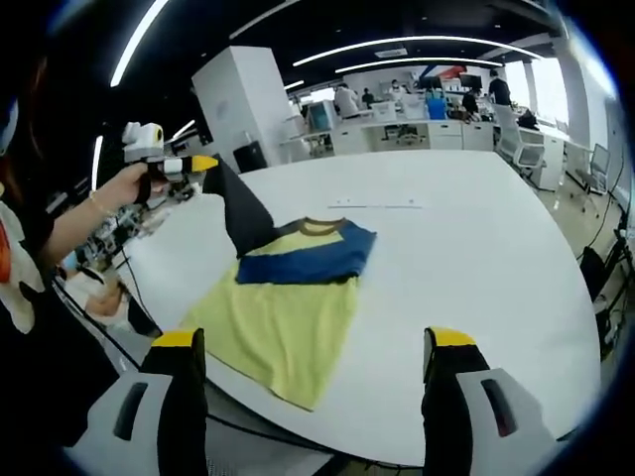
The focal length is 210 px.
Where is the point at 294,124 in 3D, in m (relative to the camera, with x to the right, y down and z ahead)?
(-0.250, -1.520, 2.492)

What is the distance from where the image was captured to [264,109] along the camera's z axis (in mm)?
2648

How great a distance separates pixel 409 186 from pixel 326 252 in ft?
1.258

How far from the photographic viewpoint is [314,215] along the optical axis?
25.48 inches

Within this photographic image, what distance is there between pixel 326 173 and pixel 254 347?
821mm

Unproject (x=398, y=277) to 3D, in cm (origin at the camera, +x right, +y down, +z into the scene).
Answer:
(15.8, 7.1, 36.3)

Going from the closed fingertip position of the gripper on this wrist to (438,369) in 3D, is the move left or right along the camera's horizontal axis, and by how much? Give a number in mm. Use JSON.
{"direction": "right", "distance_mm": 40}

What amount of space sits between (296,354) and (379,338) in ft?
0.425

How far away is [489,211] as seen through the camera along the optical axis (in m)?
0.408

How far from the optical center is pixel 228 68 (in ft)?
6.952

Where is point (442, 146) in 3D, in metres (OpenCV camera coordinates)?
(1.406, -1.012, 1.818)

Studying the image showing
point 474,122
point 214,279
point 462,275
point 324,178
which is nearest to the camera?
point 462,275

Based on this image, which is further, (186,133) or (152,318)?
(186,133)

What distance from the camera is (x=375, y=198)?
625 millimetres

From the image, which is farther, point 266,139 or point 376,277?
point 266,139

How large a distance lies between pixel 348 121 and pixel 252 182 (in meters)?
2.077

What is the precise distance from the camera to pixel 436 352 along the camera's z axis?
0.074 meters

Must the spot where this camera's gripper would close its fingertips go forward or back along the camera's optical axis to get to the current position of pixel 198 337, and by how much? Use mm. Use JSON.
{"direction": "back", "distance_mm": 35}

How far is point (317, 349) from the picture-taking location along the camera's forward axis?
0.288 meters

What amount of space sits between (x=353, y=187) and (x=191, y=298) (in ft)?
2.080

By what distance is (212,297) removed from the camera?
45.7 cm

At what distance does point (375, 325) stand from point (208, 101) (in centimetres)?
373.0

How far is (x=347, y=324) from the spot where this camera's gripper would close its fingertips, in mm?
208

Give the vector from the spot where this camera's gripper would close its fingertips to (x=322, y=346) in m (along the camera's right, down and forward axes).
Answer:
(0.004, 0.108, 0.162)

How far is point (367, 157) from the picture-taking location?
1000 millimetres

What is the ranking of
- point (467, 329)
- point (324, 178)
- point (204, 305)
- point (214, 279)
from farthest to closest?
point (324, 178) → point (214, 279) → point (204, 305) → point (467, 329)
